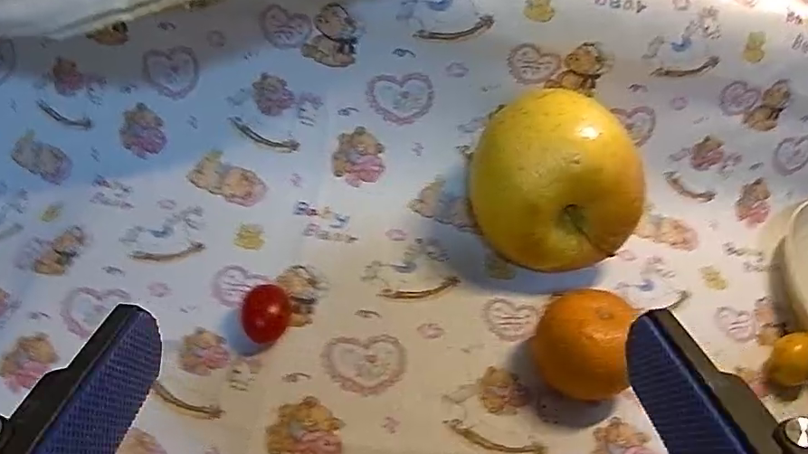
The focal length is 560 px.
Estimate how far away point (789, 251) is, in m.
0.257
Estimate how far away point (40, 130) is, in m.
0.307
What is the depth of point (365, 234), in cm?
29.6
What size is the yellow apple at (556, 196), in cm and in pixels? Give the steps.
Actual span ≈ 8.8 cm
Opposite edges: (556, 88), (556, 270)
Span in the image = 270 − 88 = 182 px
